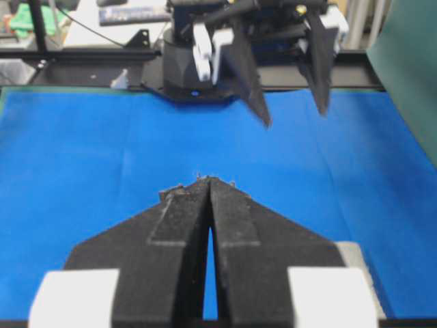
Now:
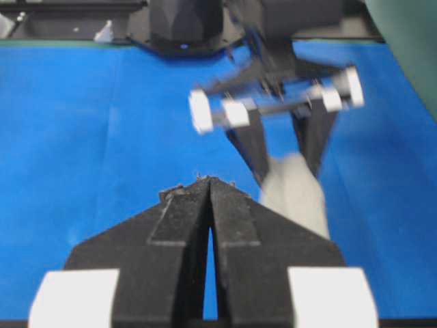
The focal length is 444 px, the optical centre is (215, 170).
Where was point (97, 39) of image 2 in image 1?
[113, 86]
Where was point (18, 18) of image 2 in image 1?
[39, 65]
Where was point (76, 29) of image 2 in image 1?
[93, 76]
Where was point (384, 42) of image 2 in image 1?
[384, 91]
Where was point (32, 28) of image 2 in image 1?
[52, 75]
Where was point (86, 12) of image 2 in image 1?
[103, 61]
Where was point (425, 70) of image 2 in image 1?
[423, 116]
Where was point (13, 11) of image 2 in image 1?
[35, 59]
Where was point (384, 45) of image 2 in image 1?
[385, 93]
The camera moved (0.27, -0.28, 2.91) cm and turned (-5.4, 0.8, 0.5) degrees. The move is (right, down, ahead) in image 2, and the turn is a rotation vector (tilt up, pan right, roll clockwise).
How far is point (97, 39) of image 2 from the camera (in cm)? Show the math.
In image 1: (113, 86)
Lens distortion: small
Without the rotation = (113, 86) rotated by (5.4, -0.8, -0.5) degrees = (103, 42)
Shift in x = 103 - 97 = 6 px, too small to triangulate
Depth by eye: about 72.7 cm
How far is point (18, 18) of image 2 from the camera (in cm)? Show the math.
In image 1: (39, 65)
Lens distortion: small
Without the rotation = (39, 65) rotated by (5.4, -0.8, -0.5) degrees = (26, 21)
Shift in x = 26 - 18 = 8 px, too small to triangulate
Depth by eye: about 81.2 cm
